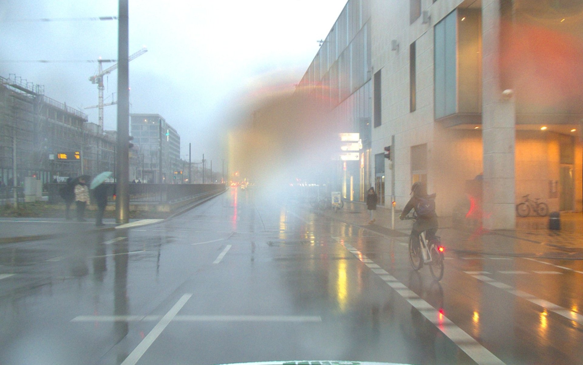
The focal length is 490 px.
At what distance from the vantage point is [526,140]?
81.9ft

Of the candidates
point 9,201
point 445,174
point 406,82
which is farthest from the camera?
point 406,82

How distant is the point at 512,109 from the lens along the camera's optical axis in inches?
734

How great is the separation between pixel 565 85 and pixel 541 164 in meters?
4.40

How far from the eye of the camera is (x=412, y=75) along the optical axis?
27775 millimetres

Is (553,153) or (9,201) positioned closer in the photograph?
(9,201)

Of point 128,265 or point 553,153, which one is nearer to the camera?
point 128,265

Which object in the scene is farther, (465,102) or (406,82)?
(406,82)

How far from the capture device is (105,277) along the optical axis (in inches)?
674

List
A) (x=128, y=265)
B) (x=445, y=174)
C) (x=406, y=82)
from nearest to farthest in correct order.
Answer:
(x=128, y=265) < (x=445, y=174) < (x=406, y=82)

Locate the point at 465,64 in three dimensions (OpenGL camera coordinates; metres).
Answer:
(7.58, 4.93, -22.02)

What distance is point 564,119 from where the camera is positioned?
22485 millimetres

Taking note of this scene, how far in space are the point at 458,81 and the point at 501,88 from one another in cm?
341

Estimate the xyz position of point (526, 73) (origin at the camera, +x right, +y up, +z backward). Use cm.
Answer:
(1037, 455, -2207)

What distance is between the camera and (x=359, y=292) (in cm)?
2984

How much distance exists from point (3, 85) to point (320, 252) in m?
25.1

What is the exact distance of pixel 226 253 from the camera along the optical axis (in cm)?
1138

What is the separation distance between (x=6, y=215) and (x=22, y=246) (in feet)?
2.88

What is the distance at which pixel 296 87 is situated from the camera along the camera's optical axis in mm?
29813

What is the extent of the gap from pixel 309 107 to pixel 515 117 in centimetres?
1208

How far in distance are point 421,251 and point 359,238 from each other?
2171 centimetres

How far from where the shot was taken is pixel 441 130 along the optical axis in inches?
962

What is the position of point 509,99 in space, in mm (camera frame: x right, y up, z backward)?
(8098, 2903, -18653)
